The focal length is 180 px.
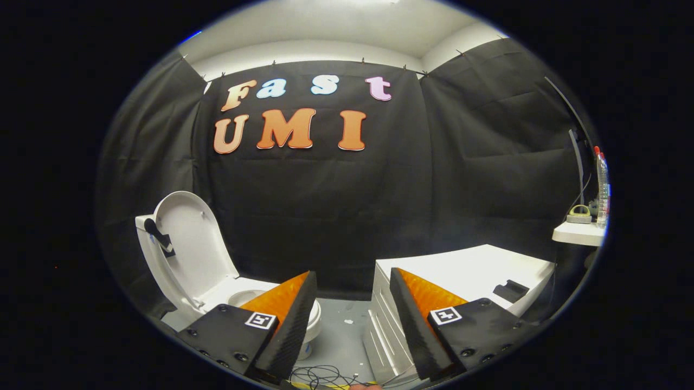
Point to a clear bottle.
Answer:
(601, 189)

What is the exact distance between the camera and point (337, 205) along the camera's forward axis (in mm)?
1119

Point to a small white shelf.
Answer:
(578,233)

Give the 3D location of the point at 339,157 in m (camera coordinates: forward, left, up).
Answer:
(1.101, 0.083, 0.329)

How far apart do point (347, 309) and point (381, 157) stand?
1130mm

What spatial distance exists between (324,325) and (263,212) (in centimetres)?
90.4

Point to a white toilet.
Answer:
[246, 297]

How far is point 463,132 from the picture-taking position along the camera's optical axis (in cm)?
94.8

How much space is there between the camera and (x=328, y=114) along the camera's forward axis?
107.3 cm

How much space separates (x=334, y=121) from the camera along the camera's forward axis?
1.08 metres

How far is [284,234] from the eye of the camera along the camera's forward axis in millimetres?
1113

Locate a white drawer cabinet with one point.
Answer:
[466,271]

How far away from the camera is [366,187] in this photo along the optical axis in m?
1.12

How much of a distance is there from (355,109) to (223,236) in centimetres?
148.6

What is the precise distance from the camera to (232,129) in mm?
1038

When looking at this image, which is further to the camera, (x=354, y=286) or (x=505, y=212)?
(x=354, y=286)

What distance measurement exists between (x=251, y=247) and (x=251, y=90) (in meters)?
1.47

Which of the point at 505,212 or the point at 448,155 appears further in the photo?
the point at 448,155

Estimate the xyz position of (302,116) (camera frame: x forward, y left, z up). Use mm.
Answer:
(1063, 345, 683)

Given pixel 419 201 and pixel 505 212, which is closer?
pixel 505 212

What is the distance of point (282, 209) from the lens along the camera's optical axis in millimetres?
1102
